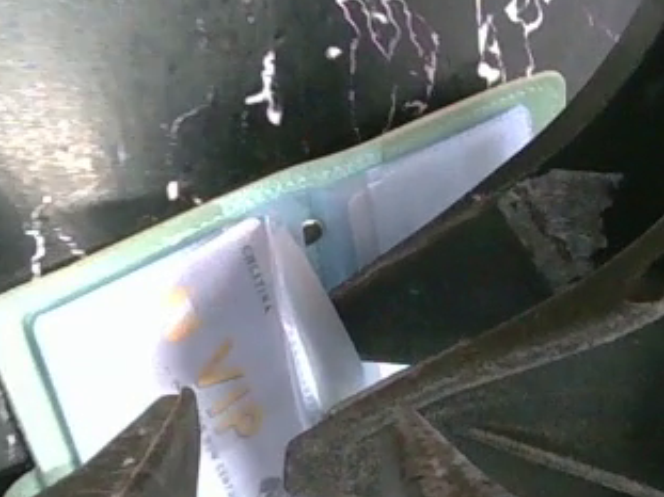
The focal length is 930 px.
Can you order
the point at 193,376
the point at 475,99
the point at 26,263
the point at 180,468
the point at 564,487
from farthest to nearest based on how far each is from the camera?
1. the point at 475,99
2. the point at 193,376
3. the point at 26,263
4. the point at 564,487
5. the point at 180,468

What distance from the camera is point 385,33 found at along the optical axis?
0.739 ft

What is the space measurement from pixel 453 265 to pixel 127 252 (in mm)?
72

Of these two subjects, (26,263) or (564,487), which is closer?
(564,487)

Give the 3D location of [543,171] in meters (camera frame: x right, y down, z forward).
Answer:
(0.044, -0.016, 0.197)

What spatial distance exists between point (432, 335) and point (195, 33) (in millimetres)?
87

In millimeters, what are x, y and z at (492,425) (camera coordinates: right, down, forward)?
(28, 31, 161)

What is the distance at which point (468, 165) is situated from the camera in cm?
24.4

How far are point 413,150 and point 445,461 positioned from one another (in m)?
0.134

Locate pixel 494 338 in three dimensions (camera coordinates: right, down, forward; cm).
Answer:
(2.8, 1.6, 15.9)

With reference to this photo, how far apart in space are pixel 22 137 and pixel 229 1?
0.053 metres

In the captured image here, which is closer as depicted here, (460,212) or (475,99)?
(460,212)

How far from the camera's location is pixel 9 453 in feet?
0.634

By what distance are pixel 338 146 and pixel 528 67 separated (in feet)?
0.216

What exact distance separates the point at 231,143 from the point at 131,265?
36 mm

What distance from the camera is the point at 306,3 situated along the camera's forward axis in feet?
0.688

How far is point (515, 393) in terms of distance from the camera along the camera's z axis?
158 millimetres

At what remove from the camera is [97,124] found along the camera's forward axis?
187 mm

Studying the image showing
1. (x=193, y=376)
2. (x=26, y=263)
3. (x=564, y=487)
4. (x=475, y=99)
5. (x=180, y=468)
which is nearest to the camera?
(x=180, y=468)

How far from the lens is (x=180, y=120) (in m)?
0.198

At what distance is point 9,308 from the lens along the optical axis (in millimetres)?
183

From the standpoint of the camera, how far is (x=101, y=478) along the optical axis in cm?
10.2
